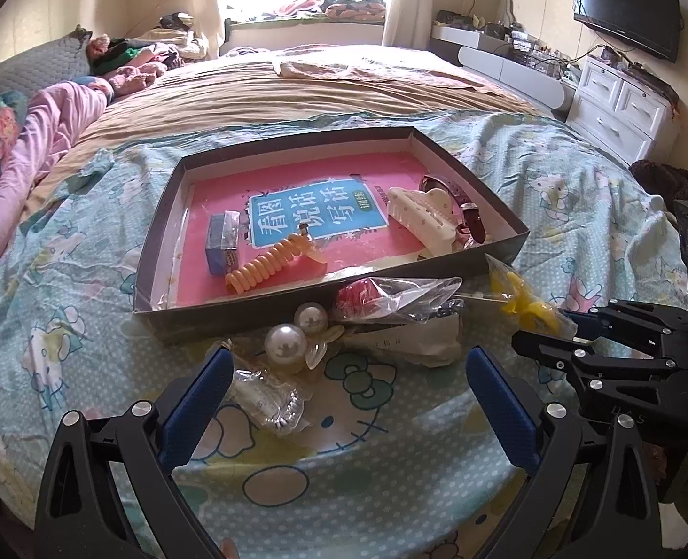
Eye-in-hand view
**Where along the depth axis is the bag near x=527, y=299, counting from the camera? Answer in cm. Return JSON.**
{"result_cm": 16.6}

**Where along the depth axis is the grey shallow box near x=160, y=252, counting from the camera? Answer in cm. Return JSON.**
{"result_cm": 20.6}

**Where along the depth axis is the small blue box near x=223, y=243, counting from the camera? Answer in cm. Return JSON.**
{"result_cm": 19.6}

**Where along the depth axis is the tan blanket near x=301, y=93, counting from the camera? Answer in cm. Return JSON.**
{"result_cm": 56.5}

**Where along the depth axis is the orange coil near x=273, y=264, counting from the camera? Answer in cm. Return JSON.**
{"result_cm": 20.8}

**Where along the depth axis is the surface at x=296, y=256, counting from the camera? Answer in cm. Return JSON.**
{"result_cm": 22.8}

